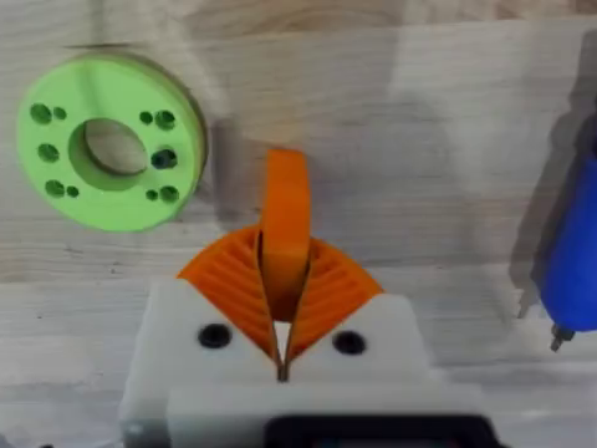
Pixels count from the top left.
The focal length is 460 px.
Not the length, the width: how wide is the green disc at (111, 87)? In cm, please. 8.9 cm
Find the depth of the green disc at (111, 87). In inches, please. 8.1 in
